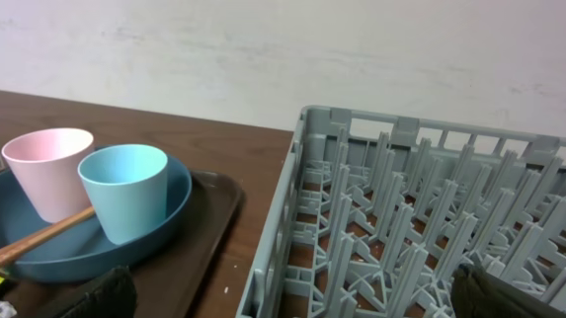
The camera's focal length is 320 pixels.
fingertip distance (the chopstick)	24.6 cm
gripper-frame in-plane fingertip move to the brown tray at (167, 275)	11.3 cm left and 13.9 cm down
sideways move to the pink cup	22.7 cm left
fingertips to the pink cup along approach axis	20.0 cm
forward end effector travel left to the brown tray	16.3 cm
